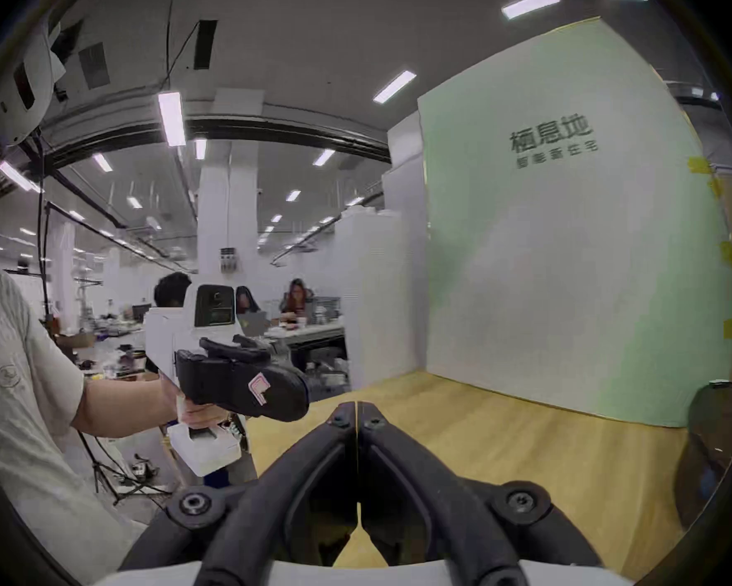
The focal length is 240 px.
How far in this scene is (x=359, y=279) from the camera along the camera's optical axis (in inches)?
33.69

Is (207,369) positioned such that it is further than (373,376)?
No

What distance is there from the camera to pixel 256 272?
137.43 inches

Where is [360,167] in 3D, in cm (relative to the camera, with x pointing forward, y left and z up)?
(522.6, 11.7, 304.8)

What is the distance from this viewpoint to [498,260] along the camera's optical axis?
2.293 feet

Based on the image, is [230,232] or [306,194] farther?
[306,194]

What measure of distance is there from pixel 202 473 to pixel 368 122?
6748 millimetres

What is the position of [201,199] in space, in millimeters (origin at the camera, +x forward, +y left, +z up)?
(3081, 2686, 1568)

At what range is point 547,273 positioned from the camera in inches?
22.03

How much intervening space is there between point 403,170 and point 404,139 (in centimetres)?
21.1

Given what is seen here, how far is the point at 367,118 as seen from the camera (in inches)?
194.67

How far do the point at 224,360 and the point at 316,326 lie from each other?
1900mm

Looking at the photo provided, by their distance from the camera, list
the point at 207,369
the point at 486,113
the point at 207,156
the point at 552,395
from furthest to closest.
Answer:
the point at 207,156 > the point at 486,113 > the point at 552,395 > the point at 207,369

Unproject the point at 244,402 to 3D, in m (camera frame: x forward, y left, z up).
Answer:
(0.145, 0.088, -0.080)

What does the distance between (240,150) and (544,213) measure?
4.500 metres

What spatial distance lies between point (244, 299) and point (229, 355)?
2.358 m

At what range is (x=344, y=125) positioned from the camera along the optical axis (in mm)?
4812

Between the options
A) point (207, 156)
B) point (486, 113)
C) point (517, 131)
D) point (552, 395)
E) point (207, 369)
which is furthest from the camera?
point (207, 156)

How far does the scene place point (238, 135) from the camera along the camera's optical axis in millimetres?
3032

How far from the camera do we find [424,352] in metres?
1.005

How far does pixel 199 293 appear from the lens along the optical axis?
7.08 inches

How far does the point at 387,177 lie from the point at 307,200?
4.422 m
